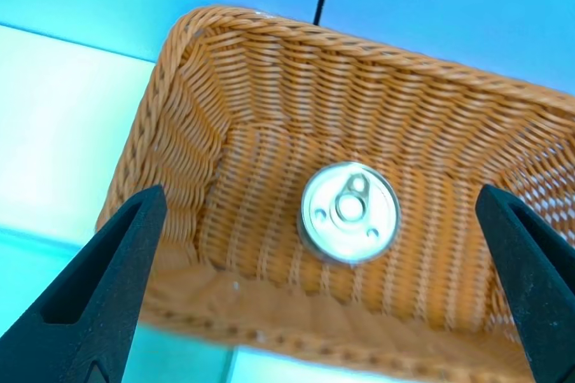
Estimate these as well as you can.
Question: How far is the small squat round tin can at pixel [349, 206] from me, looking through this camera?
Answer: 28.0 cm

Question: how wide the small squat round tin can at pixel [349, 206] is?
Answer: 6.8 cm

